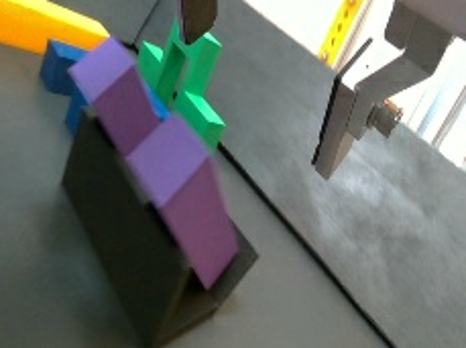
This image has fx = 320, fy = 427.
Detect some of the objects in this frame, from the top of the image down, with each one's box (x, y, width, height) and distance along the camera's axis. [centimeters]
- purple block: [69, 39, 90, 118], 18.2 cm
- blue plastic block: [41, 41, 47, 55], 30.3 cm
- green plastic block: [136, 41, 27, 51], 42.9 cm
- blue plastic block: [144, 83, 25, 37], 34.2 cm
- blue plastic block: [65, 85, 25, 51], 27.8 cm
- green plastic block: [175, 92, 51, 59], 37.0 cm
- purple block: [126, 114, 112, 175], 15.0 cm

